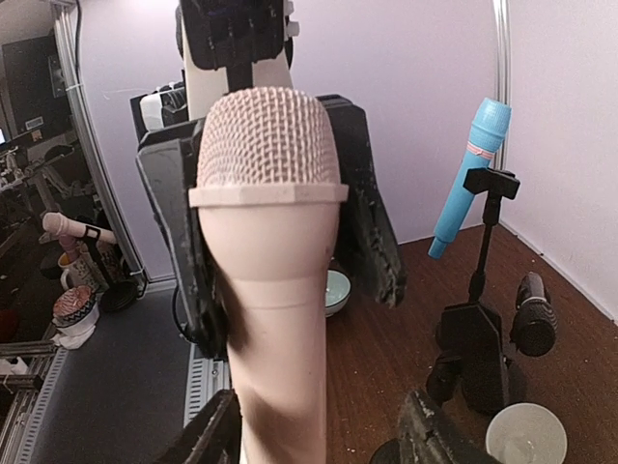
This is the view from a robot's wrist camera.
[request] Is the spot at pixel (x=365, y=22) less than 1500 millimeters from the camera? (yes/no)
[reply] yes
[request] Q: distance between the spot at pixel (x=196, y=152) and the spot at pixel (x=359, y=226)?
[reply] 61 millimeters
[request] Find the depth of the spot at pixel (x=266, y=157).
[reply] 79 millimeters
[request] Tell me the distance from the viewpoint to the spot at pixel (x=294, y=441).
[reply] 96 millimeters
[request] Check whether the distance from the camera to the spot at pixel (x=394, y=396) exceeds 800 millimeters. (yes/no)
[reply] no
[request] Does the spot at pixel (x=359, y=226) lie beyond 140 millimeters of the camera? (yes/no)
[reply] no
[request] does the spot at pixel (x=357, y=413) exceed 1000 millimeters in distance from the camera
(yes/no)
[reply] no
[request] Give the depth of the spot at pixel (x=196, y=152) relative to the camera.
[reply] 107 millimeters
